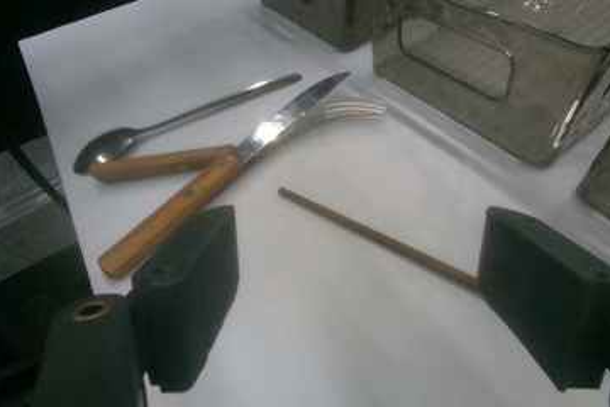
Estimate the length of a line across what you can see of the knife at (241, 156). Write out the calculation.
Real span: about 20.0 cm
Edges: (104, 272), (342, 73)
Apparent span = sqrt((342 - 104)^2 + (272 - 73)^2) = 310 px
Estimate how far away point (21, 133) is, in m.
1.159
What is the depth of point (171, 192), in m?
0.240
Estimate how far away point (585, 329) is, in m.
0.067
